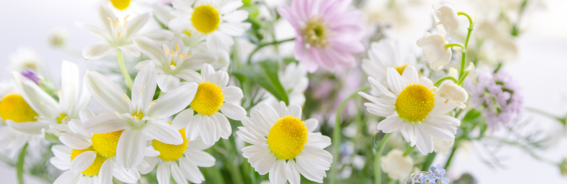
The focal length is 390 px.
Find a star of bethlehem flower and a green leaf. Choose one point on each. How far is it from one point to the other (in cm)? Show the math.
Star of bethlehem flower: pixel (136, 112), depth ≈ 12.8 cm
Green leaf: pixel (264, 77), depth ≈ 17.2 cm
Difference across the image ≈ 4.1 cm
Depth difference = 17.2 − 12.8 = 4.4 cm
Distance = √(difference across the image² + depth difference²) = √(4.1² + 4.4²) = 6.0 cm
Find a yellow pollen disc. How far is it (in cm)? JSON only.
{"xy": [287, 137], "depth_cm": 13.4}
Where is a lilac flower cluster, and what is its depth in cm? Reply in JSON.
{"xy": [495, 96], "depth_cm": 16.3}
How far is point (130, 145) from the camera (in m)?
0.123
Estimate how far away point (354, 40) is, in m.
0.198
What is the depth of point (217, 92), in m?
0.132
